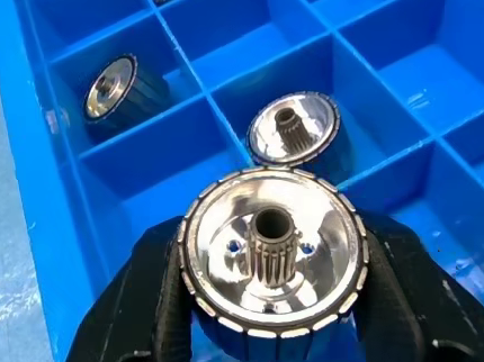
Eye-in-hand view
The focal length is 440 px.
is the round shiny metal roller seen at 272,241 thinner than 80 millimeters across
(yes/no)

yes

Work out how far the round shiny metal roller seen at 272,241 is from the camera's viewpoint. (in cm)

8.4 centimeters

